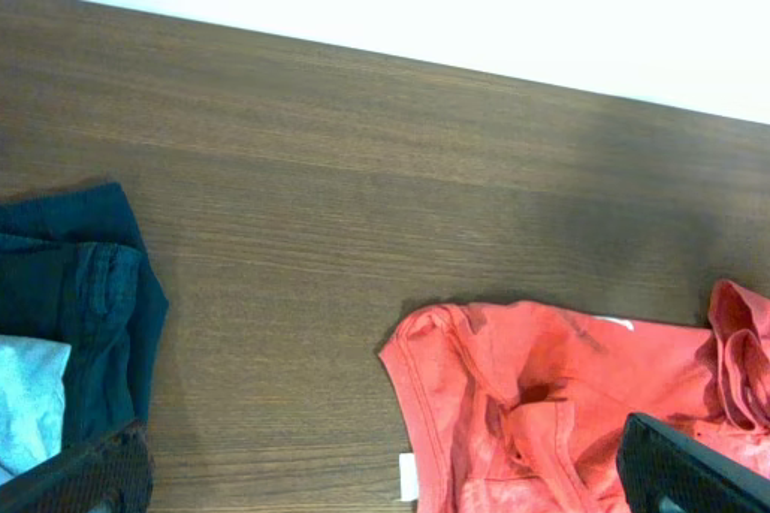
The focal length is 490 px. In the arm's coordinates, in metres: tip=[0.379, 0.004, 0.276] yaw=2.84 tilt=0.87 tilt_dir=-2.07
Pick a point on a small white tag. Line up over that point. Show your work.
Small white tag: pixel (408, 464)
Going straight down, the gripper lands at: (295, 461)
Offset right in the picture ≈ 0.085 m
Offset up in the picture ≈ -0.001 m
Picture right, in the arm's axes = (cos(yaw), sin(yaw)) = (cos(2.84), sin(2.84)) = (-0.955, 0.297)
Picture up, in the arm's axes = (-sin(yaw), cos(yaw)) = (-0.297, -0.955)
Move = offset right * picture right + offset up * picture up = 0.085 * (-0.955, 0.297) + (-0.001) * (-0.297, -0.955) = (-0.081, 0.026) m
New position = tip + move = (0.379, 0.004) + (-0.081, 0.026) = (0.298, 0.030) m
Length of the move = sqrt((-0.081)^2 + 0.026^2) = 0.085 m
Lined up to begin with (within 0.02 m)? 0.085 >= 0.02, so no
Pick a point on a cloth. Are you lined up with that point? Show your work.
Cloth: pixel (525, 376)
Going straight down, the gripper lands at: (295, 461)
Offset right in the picture ≈ 0.182 m
Offset up in the picture ≈ 0.069 m
Picture right, in the arm's axes = (cos(yaw), sin(yaw)) = (cos(2.84), sin(2.84)) = (-0.955, 0.297)
Picture up, in the arm's axes = (-sin(yaw), cos(yaw)) = (-0.297, -0.955)
Move = offset right * picture right + offset up * picture up = 0.182 * (-0.955, 0.297) + 0.069 * (-0.297, -0.955) = (-0.194, -0.012) m
New position = tip + move = (0.379, 0.004) + (-0.194, -0.012) = (0.185, -0.008) m
Length of the move = sqrt((-0.194)^2 + (-0.012)^2) = 0.194 m
Lined up (within 0.02 m)? 0.194 >= 0.02, so no
